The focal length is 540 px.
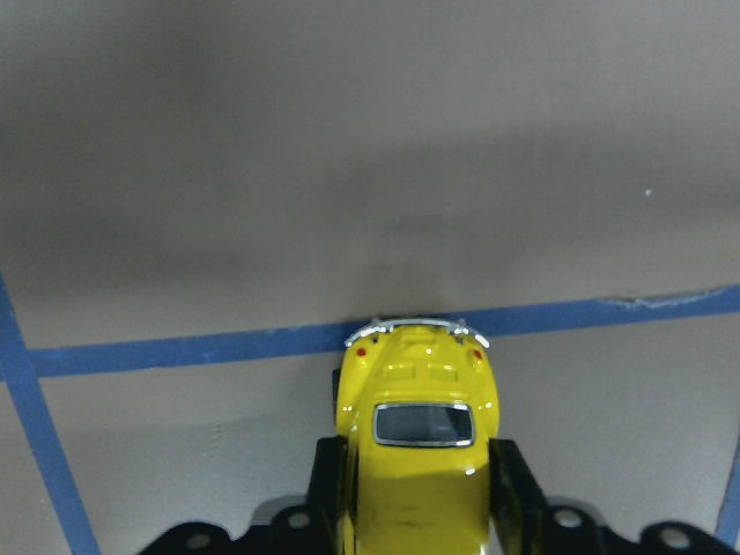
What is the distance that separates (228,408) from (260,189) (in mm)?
74

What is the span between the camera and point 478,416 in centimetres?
13.8

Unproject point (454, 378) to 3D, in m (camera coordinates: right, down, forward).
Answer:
(0.022, 0.026, 0.142)

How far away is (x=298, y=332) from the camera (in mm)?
167

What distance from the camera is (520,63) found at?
0.465 ft

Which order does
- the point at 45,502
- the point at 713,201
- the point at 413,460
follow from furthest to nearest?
the point at 45,502 > the point at 713,201 > the point at 413,460

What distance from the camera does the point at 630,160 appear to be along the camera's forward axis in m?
0.153

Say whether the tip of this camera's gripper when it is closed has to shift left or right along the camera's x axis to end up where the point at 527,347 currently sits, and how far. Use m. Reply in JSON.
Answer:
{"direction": "right", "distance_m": 0.038}

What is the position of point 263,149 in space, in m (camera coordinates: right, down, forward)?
(-0.030, -0.035, 0.146)

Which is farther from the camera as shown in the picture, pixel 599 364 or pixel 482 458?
pixel 599 364

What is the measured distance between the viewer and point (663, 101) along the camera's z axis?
5.81 inches

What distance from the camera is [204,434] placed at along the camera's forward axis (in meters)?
0.179

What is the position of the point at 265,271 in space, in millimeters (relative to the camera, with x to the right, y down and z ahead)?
(-32, -3, 159)

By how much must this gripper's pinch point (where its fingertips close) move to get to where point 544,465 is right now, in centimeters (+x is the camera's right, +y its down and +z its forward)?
(4.9, 0.9, 3.2)

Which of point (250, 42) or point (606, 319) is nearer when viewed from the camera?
point (250, 42)

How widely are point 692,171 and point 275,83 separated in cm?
12.1

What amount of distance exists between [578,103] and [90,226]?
0.458 ft

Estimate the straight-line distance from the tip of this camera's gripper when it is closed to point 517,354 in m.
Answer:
0.050

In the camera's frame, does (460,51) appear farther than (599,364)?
No

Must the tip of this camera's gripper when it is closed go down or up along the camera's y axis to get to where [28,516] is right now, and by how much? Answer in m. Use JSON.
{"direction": "down", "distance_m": 0.026}

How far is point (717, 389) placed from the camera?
185 millimetres

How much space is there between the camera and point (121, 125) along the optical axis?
14.1 centimetres

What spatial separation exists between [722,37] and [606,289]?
2.96 inches

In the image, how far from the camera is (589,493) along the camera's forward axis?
0.199 meters

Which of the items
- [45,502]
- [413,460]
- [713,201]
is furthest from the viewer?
[45,502]

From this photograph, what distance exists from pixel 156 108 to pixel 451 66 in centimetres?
7.8
